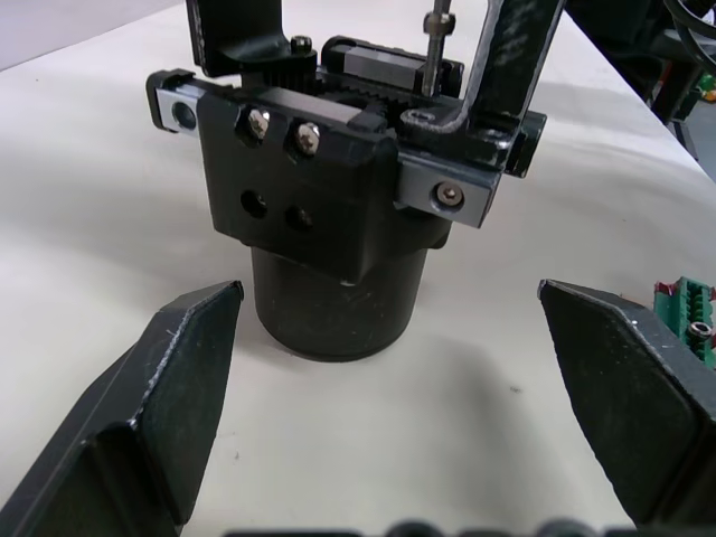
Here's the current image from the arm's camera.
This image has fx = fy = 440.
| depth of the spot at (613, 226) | 178 millimetres. |
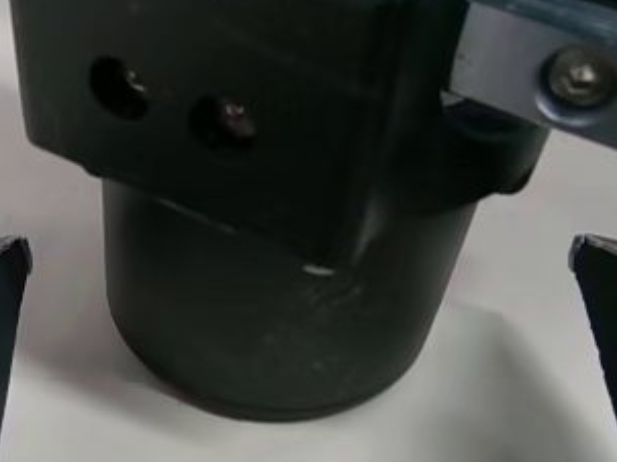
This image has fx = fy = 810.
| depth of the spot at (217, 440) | 99 millimetres. |
